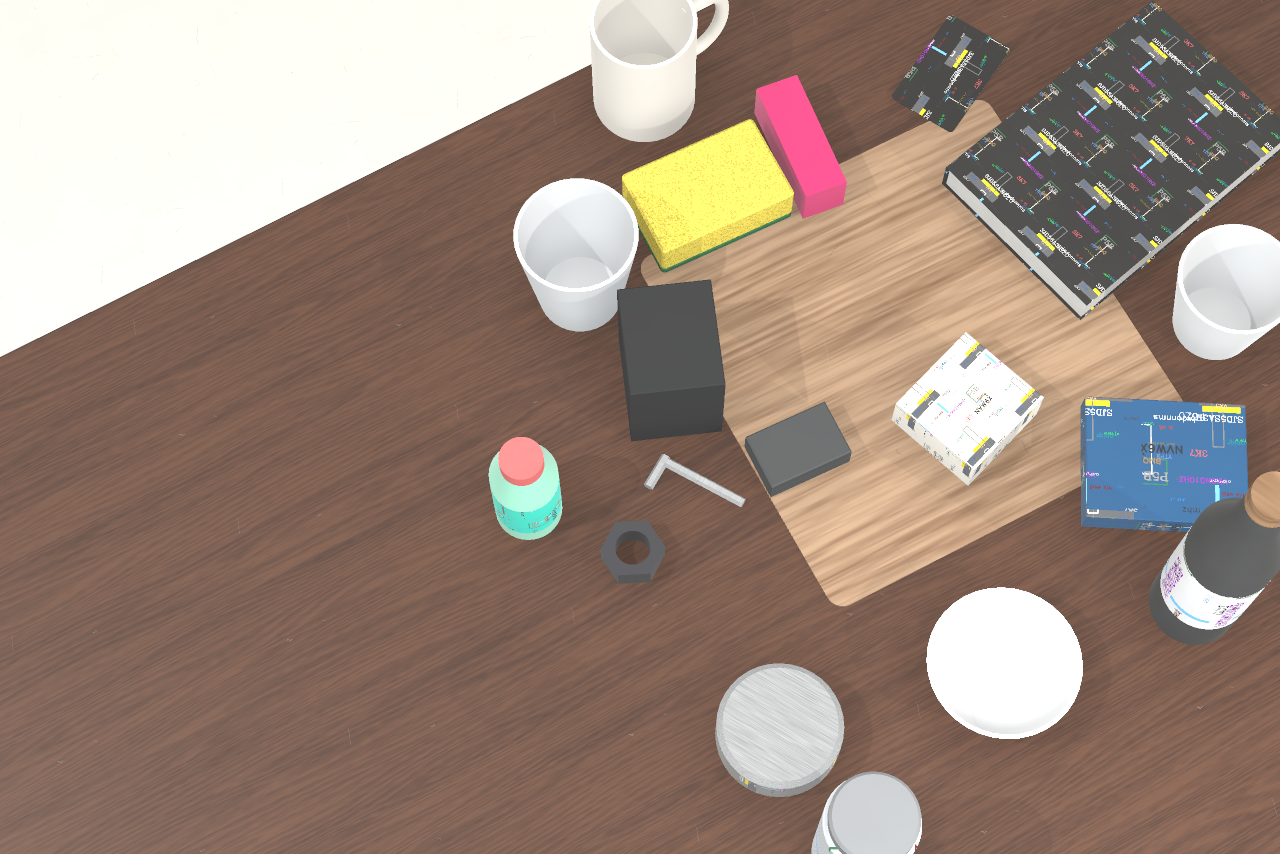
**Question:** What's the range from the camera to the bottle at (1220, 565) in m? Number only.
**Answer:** 1.45

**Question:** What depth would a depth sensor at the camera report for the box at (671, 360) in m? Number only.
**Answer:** 1.57

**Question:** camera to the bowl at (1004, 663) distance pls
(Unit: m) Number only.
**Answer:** 1.58

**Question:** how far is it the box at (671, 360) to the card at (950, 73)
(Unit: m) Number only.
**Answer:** 0.35

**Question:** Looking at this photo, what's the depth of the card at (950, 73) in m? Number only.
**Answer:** 1.74

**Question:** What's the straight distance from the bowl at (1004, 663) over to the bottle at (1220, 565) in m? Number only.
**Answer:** 0.19

